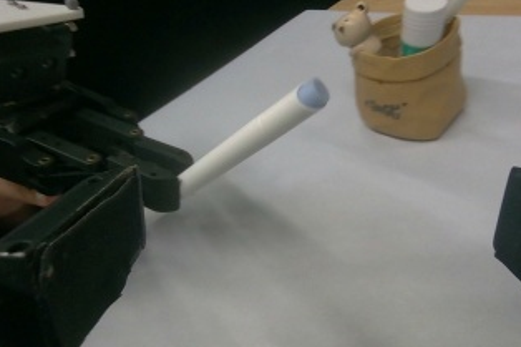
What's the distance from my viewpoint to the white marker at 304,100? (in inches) ~5.5 inches.
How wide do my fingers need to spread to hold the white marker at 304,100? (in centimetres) ~1.2 centimetres.
